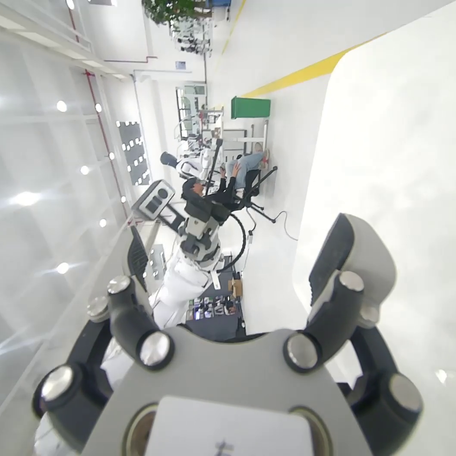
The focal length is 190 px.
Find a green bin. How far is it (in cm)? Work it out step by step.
Position in the image: (243, 108)
Endpoints: (231, 107), (270, 107)
Apparent size = 270 − 231 = 39 px
Actual size ≈ 48.6 cm
Depth = focal length × actual size / apparent size = 190 × 48.6 / 39 = 236.8 cm
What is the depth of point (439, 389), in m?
0.230
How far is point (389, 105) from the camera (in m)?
0.272
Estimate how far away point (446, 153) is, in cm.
21.2
